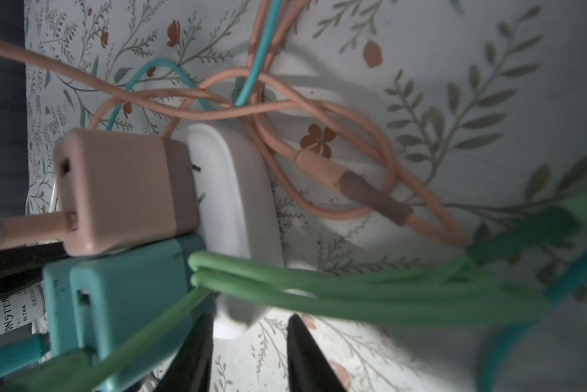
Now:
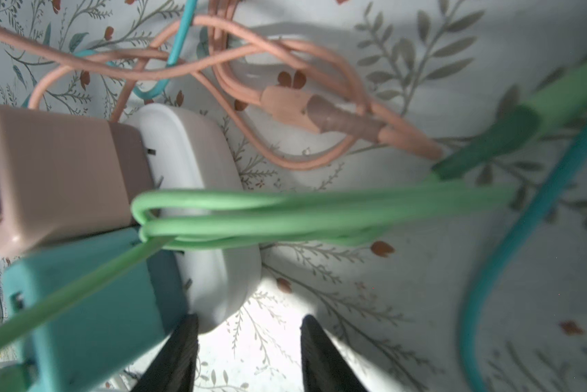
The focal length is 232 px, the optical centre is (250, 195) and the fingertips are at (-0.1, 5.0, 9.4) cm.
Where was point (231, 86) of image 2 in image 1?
[269, 139]
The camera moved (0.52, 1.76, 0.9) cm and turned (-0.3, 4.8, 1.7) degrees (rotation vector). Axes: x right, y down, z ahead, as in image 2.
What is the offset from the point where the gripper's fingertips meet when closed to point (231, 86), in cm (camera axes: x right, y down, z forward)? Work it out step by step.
Same point in image 1: (269, 139)
Lens distortion: small, but non-square pixels can throw off triangulation
Depth by eye: about 10.0 cm
Right of the camera: about -0.8 cm
Down from the camera: about -4.4 cm
Offset = (right, down, depth) - fingertips = (-0.8, -4.4, 10.0) - (-0.1, 5.0, 9.4) = (-0.7, -9.4, 0.6) cm
Between the fingers? no
